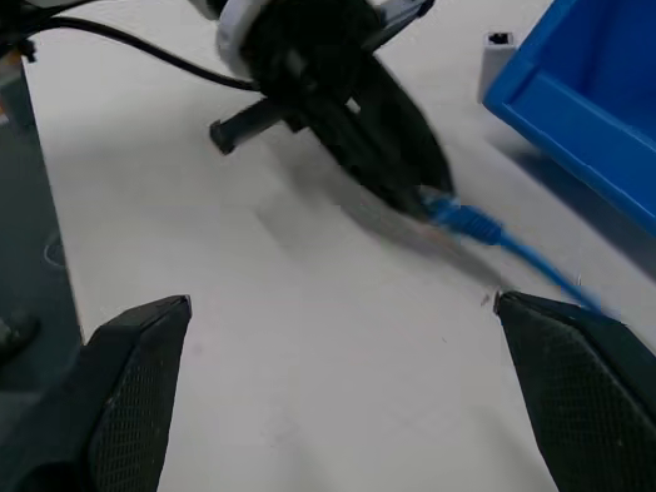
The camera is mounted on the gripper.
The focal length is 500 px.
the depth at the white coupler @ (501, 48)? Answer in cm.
28.0 centimetres

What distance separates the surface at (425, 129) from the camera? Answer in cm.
20.9 centimetres

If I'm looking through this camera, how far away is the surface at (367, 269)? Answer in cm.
23.0 centimetres

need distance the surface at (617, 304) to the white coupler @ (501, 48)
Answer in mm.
152 millimetres

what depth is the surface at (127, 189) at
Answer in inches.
11.1 inches

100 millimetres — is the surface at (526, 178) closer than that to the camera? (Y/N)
N

